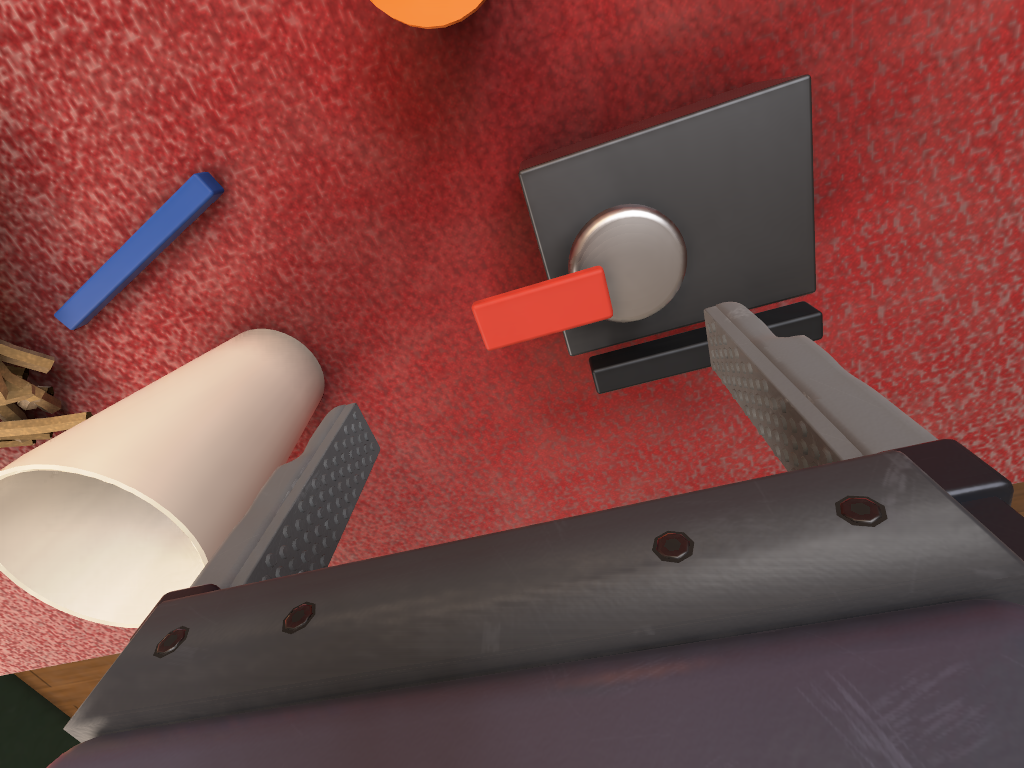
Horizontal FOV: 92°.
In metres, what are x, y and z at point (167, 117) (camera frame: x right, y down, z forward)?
(-0.193, -0.150, 0.276)

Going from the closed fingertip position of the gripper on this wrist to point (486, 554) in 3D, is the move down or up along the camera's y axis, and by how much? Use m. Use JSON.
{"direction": "down", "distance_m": 0.023}

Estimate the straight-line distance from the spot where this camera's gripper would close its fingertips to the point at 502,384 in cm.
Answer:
19.4

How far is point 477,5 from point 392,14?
3.4 cm

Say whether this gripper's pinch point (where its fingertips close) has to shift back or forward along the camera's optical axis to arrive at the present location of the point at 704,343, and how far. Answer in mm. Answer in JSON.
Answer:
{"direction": "forward", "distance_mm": 82}

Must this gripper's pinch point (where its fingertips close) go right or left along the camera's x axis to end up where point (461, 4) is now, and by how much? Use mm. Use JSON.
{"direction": "left", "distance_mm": 25}

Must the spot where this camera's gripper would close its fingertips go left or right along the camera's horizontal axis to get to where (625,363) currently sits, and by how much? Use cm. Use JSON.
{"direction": "right", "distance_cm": 5.2}

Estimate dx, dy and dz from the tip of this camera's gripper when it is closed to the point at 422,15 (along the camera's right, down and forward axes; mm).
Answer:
(-41, -148, 41)

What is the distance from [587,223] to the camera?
215 millimetres

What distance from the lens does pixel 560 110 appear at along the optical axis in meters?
0.268

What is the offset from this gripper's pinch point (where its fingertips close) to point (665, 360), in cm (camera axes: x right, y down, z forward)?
(7.1, -1.2, 8.7)

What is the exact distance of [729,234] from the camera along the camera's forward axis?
238 mm

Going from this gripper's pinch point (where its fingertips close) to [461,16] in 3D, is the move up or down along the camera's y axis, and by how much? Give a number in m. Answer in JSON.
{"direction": "up", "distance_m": 0.147}

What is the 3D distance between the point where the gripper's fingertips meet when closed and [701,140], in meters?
0.149

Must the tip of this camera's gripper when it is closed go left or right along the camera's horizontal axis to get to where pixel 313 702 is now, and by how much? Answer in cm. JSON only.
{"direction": "left", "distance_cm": 2.8}

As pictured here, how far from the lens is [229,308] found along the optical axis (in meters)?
0.329

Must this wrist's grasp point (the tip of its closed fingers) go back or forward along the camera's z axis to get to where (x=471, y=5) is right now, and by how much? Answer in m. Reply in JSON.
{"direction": "forward", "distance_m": 0.039}

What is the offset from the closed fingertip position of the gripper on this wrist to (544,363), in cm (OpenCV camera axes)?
(1.8, -1.4, 18.5)

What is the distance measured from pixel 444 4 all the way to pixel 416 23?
0.013m
